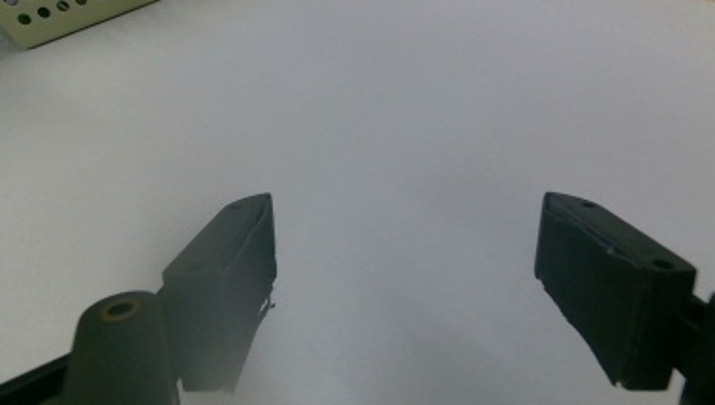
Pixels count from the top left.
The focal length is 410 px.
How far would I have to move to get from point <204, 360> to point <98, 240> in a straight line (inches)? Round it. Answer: 6 inches.
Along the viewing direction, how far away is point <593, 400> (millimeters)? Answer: 135 millimeters.
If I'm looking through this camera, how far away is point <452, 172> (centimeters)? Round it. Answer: 21 centimeters.
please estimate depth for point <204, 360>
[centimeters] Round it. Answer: 7 centimeters.
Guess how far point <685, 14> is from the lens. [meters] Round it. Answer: 0.29 meters.
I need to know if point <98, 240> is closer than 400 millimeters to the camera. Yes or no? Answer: Yes.
